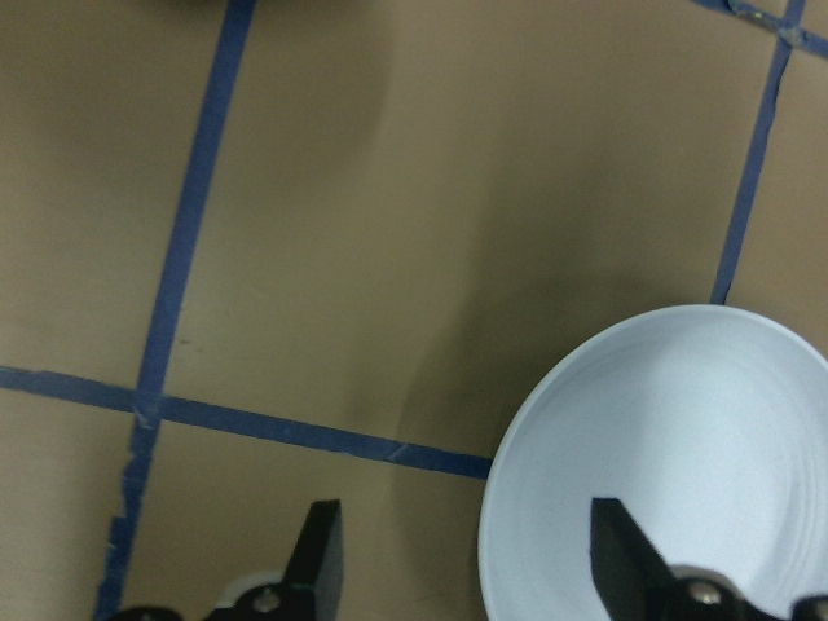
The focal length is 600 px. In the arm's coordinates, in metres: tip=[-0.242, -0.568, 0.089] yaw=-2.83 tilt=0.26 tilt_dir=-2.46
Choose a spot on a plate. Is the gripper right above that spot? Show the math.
Plate: pixel (688, 413)
Going straight down, the gripper lands at: (390, 441)
Gap right in the picture ~ 0.146 m
Gap up in the picture ~ 0.003 m
Picture right, in the arm's axes = (cos(yaw), sin(yaw)) = (cos(-2.83), sin(-2.83)) = (-0.952, -0.307)
Picture up, in the arm's axes = (-sin(yaw), cos(yaw)) = (0.307, -0.952)
Move = gap right * picture right + gap up * picture up = 0.146 * (-0.952, -0.307) + 0.003 * (0.307, -0.952) = (-0.138, -0.048) m
New position = tip + move = (-0.242, -0.568) + (-0.138, -0.048) = (-0.380, -0.616) m
Length of the move = sqrt((-0.138)**2 + (-0.048)**2) = 0.146 m
Lined up (within 0.02 m)? 0.146 >= 0.02, so no
